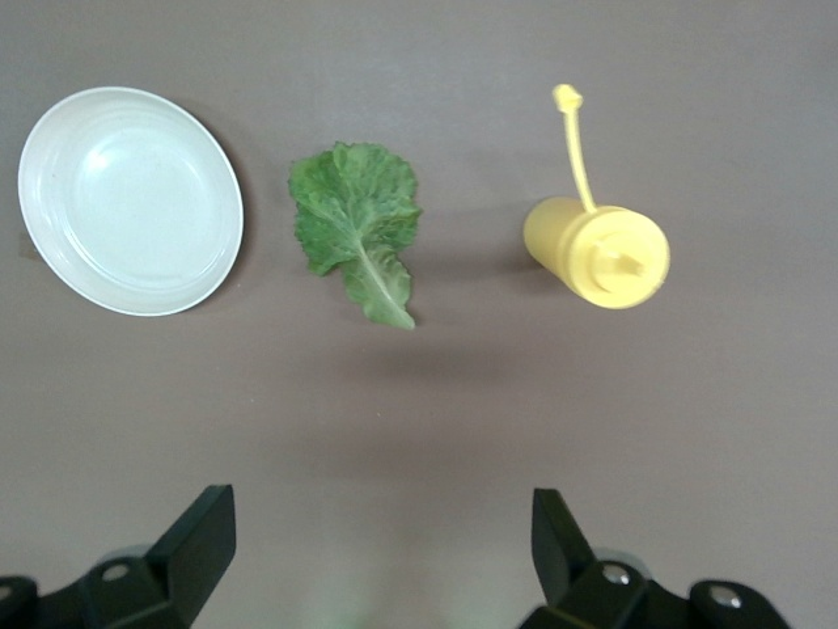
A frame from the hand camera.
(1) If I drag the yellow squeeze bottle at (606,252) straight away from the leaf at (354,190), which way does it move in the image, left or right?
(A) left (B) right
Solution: B
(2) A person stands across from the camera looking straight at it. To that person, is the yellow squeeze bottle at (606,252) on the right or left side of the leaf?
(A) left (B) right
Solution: A
